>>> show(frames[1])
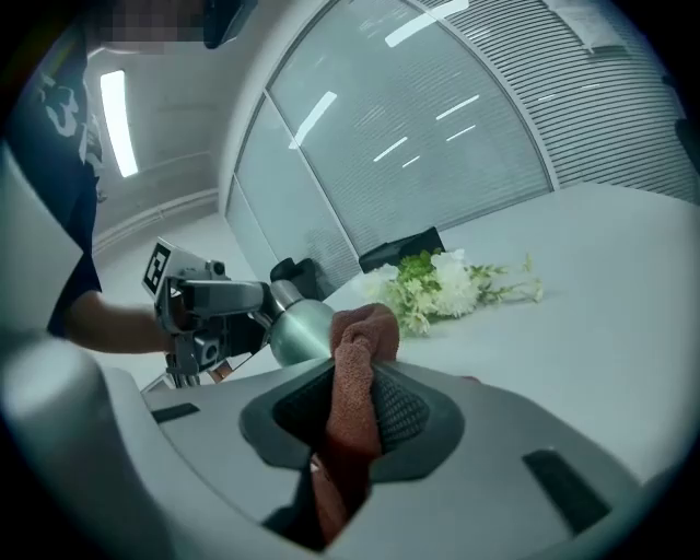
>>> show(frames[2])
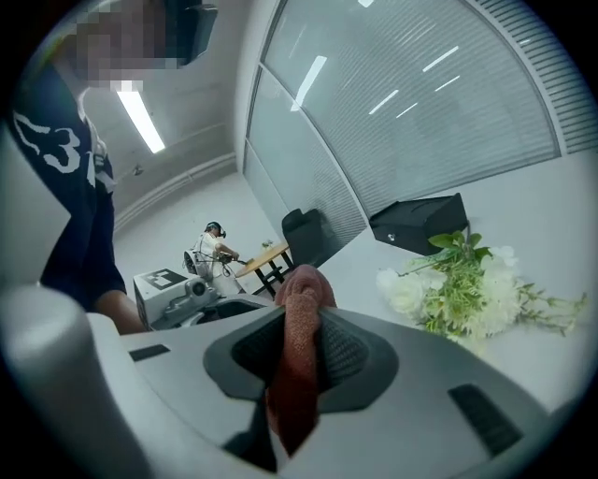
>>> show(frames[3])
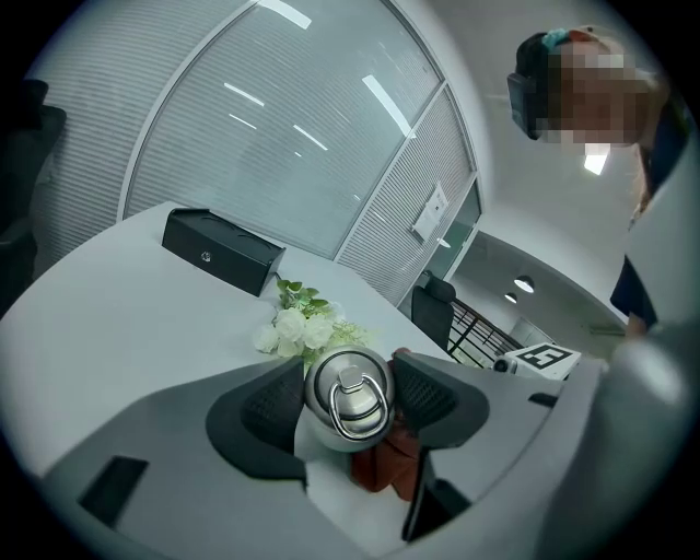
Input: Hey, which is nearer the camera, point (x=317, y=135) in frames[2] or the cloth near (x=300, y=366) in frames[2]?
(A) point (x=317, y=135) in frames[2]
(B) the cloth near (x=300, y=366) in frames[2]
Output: (B) the cloth near (x=300, y=366) in frames[2]
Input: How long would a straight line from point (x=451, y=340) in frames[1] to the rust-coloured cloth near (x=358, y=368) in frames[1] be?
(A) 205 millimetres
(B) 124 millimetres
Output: (B) 124 millimetres
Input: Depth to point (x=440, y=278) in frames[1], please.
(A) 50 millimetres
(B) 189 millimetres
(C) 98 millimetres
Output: (B) 189 millimetres
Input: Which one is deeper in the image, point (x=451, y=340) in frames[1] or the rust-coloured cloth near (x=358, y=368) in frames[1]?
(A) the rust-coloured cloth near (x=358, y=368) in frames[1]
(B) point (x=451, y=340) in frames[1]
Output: (B) point (x=451, y=340) in frames[1]
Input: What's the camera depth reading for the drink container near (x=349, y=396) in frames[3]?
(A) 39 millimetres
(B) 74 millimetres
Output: (B) 74 millimetres
